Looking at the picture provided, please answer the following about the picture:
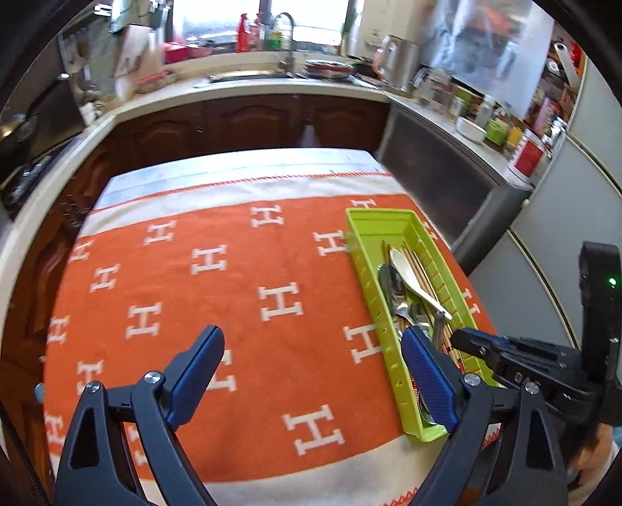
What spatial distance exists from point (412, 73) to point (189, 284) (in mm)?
1160

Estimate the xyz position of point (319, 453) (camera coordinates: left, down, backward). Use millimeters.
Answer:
(-9, 180, -176)

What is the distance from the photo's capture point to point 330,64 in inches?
32.04

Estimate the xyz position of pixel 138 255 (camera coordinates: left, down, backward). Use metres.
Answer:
(0.253, -0.013, -0.288)

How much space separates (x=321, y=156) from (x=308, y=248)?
0.985ft

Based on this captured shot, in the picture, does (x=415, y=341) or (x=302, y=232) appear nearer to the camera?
(x=415, y=341)

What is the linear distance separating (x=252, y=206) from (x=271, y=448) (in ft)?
1.107

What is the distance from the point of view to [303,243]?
337mm

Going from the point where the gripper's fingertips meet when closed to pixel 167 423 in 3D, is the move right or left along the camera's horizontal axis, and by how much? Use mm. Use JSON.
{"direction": "left", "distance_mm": 44}

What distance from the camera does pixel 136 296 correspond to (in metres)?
0.250

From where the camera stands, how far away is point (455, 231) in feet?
2.174

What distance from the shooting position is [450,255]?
0.362 metres

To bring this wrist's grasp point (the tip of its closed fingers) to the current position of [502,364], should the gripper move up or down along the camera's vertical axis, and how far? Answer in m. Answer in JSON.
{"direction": "down", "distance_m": 0.028}

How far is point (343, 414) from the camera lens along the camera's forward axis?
8.02 inches

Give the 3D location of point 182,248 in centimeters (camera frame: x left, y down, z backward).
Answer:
(18.0, -2.3, -30.7)

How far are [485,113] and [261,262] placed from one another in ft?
3.001

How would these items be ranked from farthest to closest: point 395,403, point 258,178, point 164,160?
point 164,160
point 258,178
point 395,403

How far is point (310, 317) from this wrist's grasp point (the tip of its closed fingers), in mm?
140

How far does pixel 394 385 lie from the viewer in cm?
21.8

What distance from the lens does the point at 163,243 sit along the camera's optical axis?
30.8 cm

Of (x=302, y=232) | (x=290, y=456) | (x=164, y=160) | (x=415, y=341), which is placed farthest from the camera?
(x=164, y=160)

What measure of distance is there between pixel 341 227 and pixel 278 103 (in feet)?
2.171

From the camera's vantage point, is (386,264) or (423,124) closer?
(386,264)

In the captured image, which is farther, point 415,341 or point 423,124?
point 423,124

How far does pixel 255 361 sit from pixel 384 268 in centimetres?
17.9

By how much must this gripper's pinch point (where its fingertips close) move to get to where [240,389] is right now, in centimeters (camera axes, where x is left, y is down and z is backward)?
(6.8, 9.0, -7.8)

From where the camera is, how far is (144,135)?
0.623m
